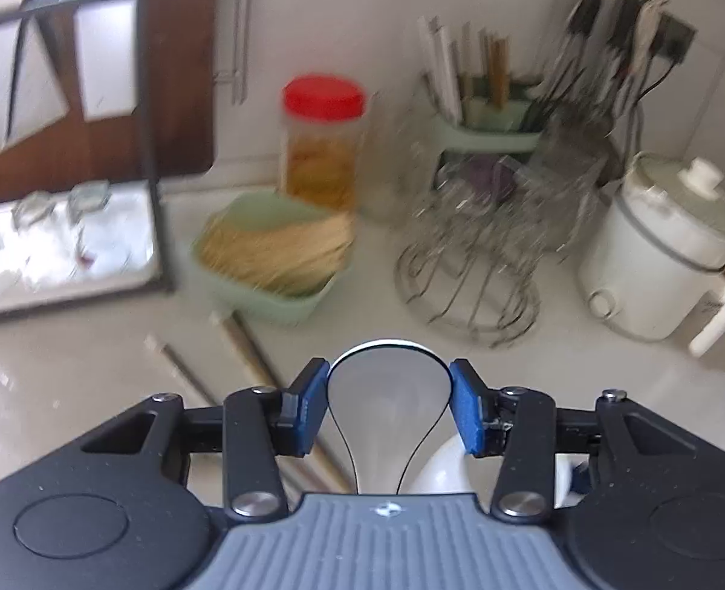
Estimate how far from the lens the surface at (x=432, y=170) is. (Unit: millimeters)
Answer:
About 524 mm.
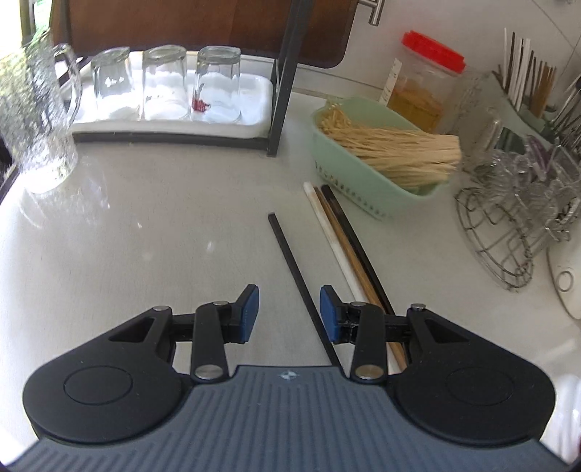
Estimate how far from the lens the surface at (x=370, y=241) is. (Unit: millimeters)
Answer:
About 248 mm.
